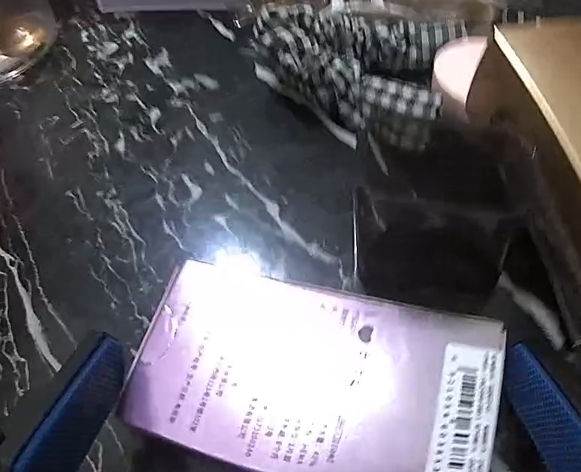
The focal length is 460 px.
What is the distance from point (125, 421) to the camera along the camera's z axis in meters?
0.103

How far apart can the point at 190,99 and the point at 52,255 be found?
3.65 inches

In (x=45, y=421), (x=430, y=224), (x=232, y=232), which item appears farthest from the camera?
(x=232, y=232)

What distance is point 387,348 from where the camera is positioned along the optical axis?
4.17 inches

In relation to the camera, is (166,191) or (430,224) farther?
(166,191)

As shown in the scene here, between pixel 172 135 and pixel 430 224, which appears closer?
pixel 430 224

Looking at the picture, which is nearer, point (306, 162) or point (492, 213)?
point (492, 213)

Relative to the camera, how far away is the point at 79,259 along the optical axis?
15.2 centimetres

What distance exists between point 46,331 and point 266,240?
0.081 metres

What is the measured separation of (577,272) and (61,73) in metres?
0.265

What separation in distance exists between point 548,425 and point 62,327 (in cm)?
14.1

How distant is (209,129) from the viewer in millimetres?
184

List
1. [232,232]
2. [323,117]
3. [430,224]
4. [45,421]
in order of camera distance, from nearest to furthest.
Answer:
1. [45,421]
2. [430,224]
3. [232,232]
4. [323,117]

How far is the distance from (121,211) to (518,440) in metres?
0.150

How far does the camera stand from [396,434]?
0.306ft

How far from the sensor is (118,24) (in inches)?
10.21

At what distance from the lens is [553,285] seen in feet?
0.393

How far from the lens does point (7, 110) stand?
0.717 feet

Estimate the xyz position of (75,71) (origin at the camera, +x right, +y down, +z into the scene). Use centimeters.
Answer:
(-12.4, -9.1, 23.0)

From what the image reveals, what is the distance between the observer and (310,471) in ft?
0.299

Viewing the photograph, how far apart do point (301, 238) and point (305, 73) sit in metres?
0.066

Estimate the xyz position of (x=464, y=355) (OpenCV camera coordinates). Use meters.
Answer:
(0.041, 0.029, 0.102)

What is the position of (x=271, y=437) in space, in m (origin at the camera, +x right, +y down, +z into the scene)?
(-0.005, 0.046, 0.097)
